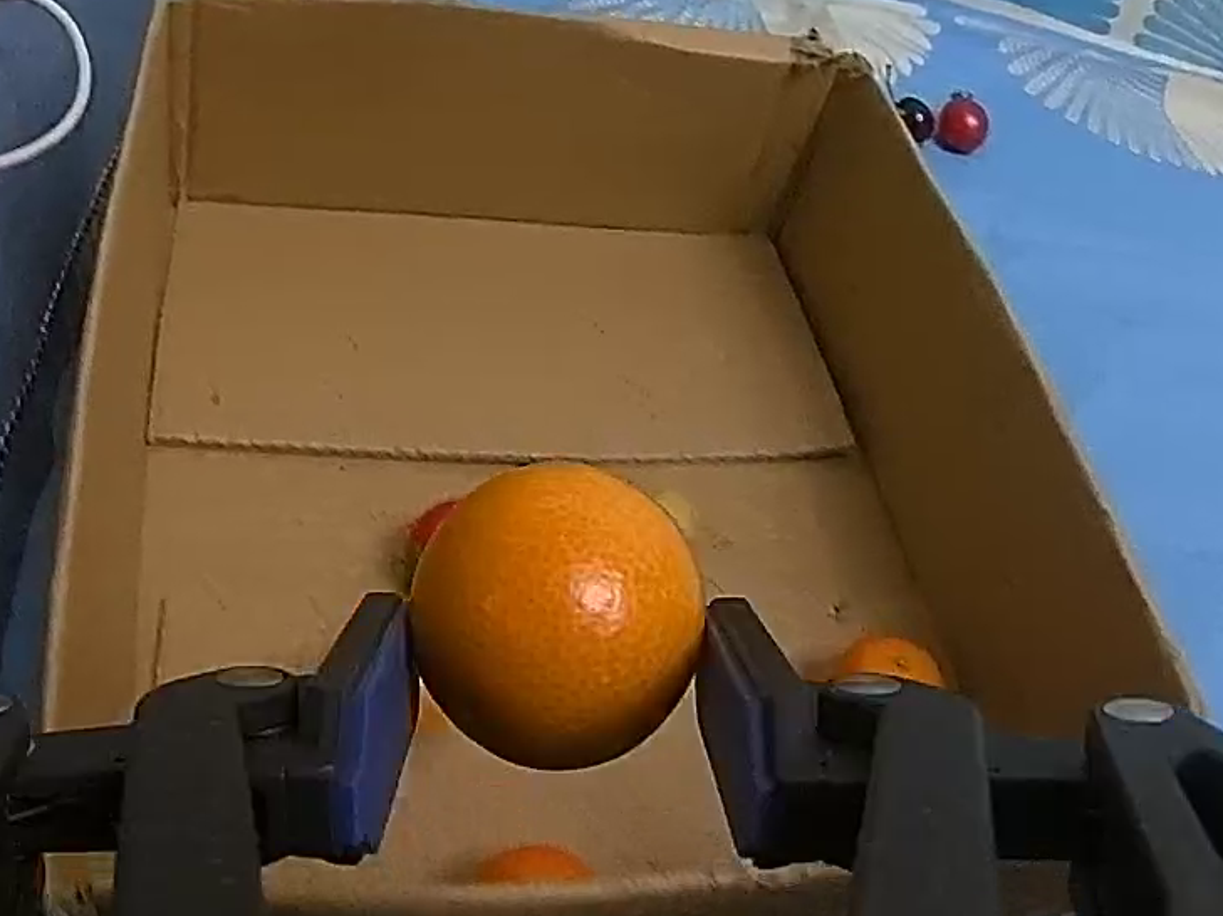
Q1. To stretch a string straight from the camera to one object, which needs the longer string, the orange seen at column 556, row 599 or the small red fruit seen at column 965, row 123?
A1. the small red fruit

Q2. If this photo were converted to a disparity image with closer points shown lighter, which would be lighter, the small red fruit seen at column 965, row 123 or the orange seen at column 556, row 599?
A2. the orange

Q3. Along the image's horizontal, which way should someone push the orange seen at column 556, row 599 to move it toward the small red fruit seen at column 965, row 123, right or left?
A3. right

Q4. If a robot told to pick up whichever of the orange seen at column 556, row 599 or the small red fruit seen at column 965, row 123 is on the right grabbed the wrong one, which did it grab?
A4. the orange

